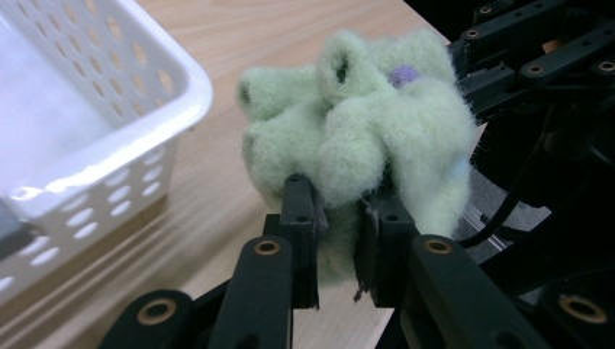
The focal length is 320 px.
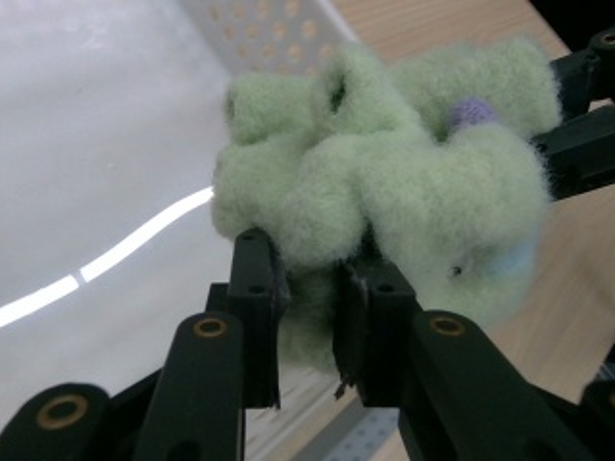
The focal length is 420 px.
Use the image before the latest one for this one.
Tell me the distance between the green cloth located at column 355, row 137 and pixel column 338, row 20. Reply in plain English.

I'd say 29.8 centimeters.

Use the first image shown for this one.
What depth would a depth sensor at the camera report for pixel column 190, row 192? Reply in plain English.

17.4 centimeters.

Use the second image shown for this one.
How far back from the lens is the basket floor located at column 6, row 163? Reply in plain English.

Close to 18.3 centimeters.

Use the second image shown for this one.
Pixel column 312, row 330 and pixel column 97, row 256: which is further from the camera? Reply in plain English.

It's pixel column 97, row 256.

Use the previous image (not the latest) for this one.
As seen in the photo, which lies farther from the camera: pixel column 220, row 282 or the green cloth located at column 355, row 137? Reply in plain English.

It would be pixel column 220, row 282.

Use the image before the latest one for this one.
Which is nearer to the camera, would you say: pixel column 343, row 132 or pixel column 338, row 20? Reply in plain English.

Pretty sure it's pixel column 343, row 132.

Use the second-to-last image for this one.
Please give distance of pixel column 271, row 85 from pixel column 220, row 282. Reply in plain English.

It's about 10.5 centimeters.

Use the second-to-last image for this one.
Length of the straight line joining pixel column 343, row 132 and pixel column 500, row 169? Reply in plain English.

127.0 centimeters

